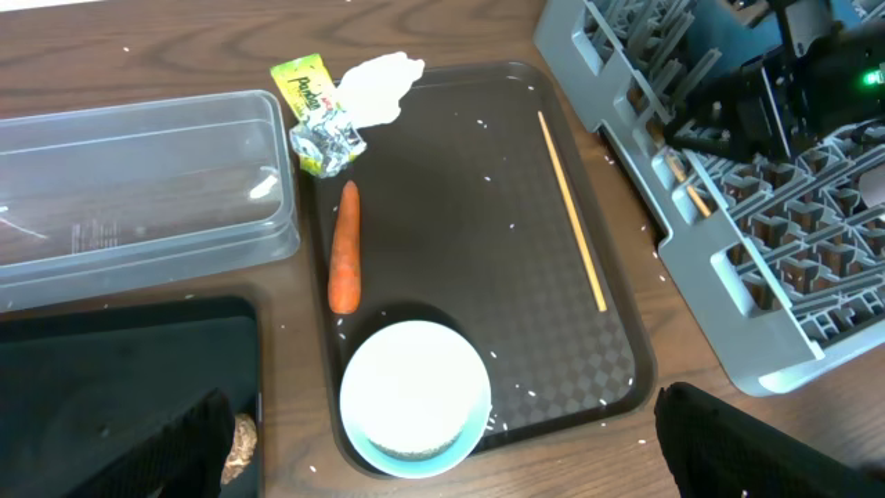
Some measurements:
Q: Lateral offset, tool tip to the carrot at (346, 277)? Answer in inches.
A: Left by 3.5 inches
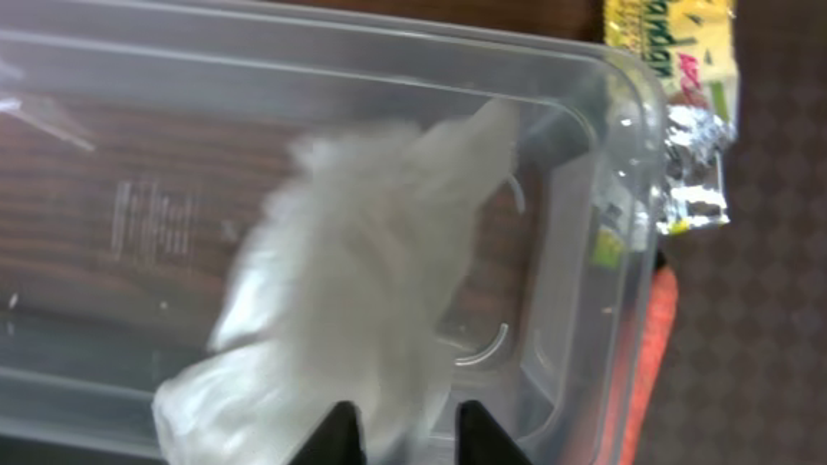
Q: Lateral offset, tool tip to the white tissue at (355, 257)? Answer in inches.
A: Left by 0.9 inches
